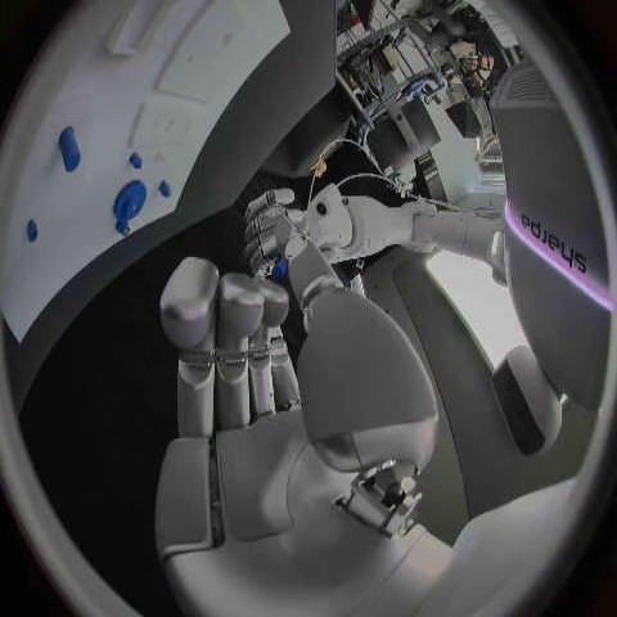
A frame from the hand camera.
Prompt: Compare pixel 373,289 with pixel 196,206: which one is closer to the camera?
Response: Pixel 196,206

Prompt: Compare pixel 210,151 with pixel 384,158: which one is closer to the camera?
Response: Pixel 210,151

Prompt: Compare pixel 220,135 with pixel 423,341: which one is closer to the camera?
Response: Pixel 220,135

Prompt: Could you check if pixel 210,126 is closer to the camera than 10 centimeters? Reply YES or NO.
Response: NO

Prompt: Could you work out the distance between pixel 196,206 and pixel 423,341?
Response: ~195.5 centimeters

